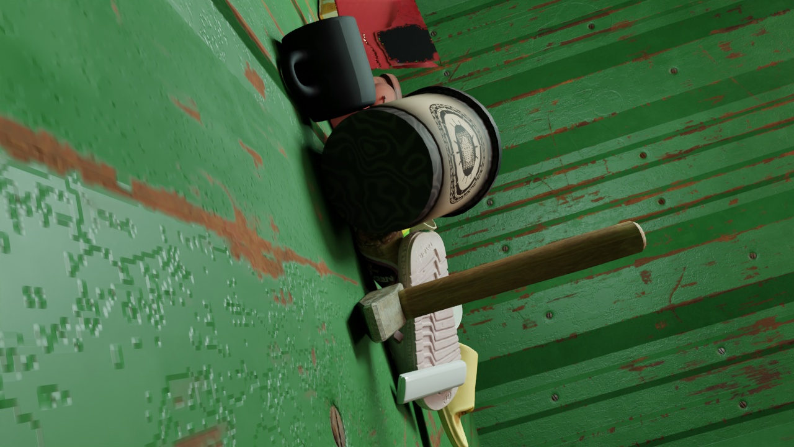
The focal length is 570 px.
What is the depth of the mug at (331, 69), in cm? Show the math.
Edges: (311, 23), (339, 117)
Actual size ≈ 10.6 cm
Size in the image = √((339 − 311)² + (117 − 23)²) = 98 px
Depth = focal length × actual size / size in the image = 570 × 10.6 / 98 = 61.7 cm
